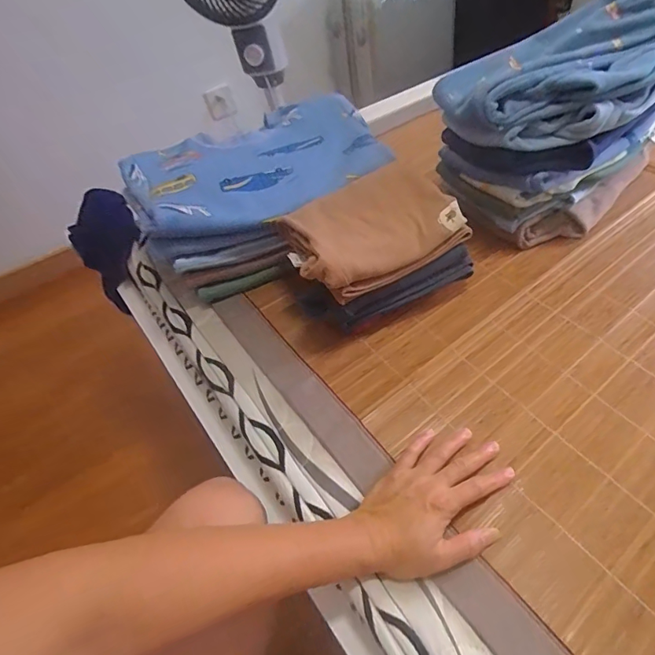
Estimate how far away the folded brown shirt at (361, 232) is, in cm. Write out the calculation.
Endpoints: (299, 273), (453, 197)
Real size ~ 22.0 cm
Apparent size = sqrt((453 - 299)**2 + (273 - 197)**2) = 172 px
Focal length ~ 460 px
Depth = focal length * real size / apparent size = 460 * 22.0 / 172 = 58.8 cm
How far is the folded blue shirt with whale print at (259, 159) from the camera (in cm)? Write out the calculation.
Endpoints: (135, 218), (381, 142)
Real size ~ 36.9 cm
Apparent size = sqrt((381 - 135)**2 + (218 - 142)**2) = 257 px
Depth = focal length * real size / apparent size = 460 * 36.9 / 257 = 66.0 cm
